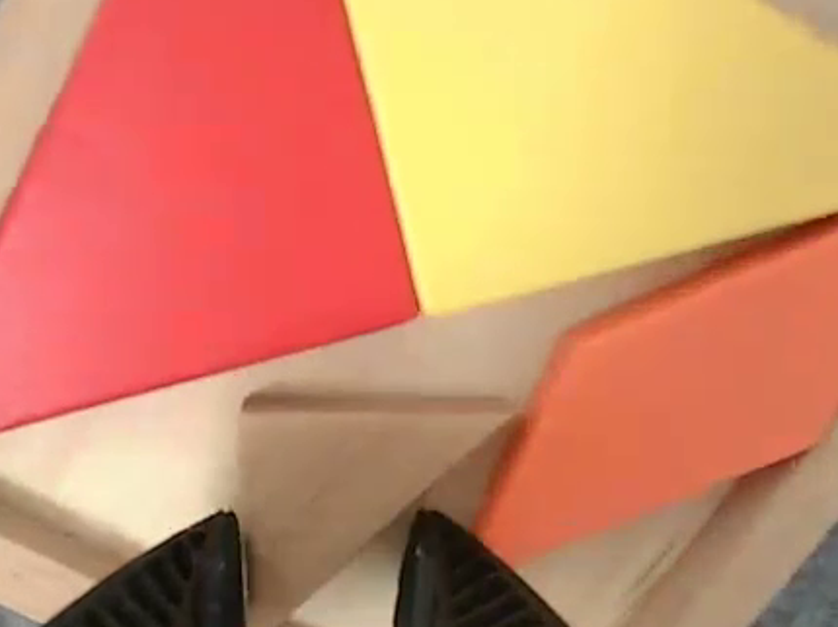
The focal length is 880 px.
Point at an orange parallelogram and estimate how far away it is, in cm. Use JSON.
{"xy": [716, 376], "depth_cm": 11.0}
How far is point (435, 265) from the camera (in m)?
0.106
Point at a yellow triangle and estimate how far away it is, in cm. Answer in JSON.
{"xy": [589, 94], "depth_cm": 10.1}
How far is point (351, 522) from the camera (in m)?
0.115
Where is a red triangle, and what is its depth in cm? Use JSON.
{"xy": [188, 189], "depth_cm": 10.4}
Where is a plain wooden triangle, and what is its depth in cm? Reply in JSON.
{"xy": [334, 466], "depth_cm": 11.3}
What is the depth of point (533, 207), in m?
0.104
